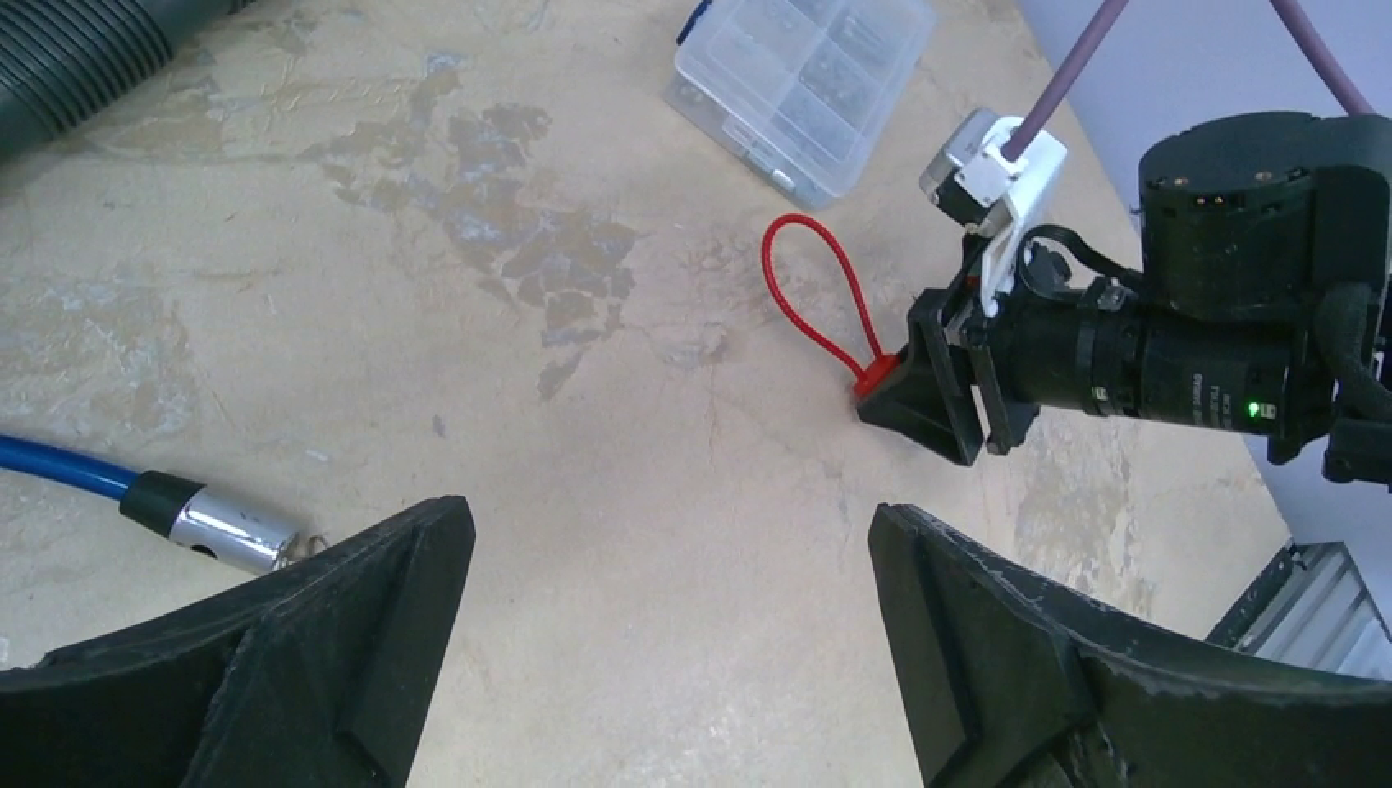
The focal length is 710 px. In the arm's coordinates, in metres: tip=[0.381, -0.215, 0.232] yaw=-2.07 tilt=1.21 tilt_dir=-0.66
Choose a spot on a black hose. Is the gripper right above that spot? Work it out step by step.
Black hose: pixel (84, 48)
Going straight down, the gripper lands at: (503, 585)
Error right in the picture ~ -0.194 m
Error up in the picture ~ 0.199 m
Picture right, in the arm's axes = (cos(yaw), sin(yaw)) = (cos(-2.07), sin(-2.07)) = (-0.479, -0.878)
Picture up, in the arm's axes = (-sin(yaw), cos(yaw)) = (0.878, -0.479)
Move = error right * picture right + error up * picture up = -0.194 * (-0.479, -0.878) + 0.199 * (0.878, -0.479) = (0.268, 0.075) m
Goal = tip + move = (0.381, -0.215) + (0.268, 0.075) = (0.649, -0.140) m
Distance to move = sqrt(0.268**2 + 0.075**2) = 0.278 m
Lined up (within 0.02 m)? 0.278 >= 0.02, so no
